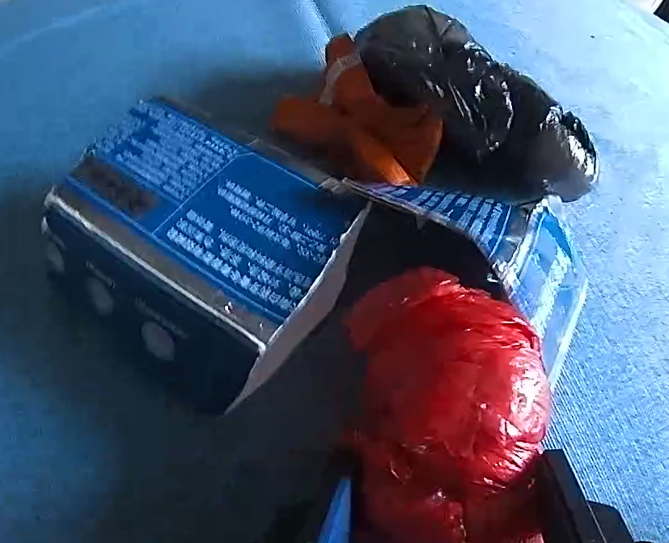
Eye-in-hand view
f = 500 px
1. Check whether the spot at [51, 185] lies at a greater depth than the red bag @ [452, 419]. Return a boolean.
true
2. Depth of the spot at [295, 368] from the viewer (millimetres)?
148 mm
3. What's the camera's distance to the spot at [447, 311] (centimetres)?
12 cm
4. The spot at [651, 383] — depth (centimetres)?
16 cm
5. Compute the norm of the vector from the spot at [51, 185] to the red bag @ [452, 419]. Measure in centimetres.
18 cm
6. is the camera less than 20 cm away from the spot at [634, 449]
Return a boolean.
true
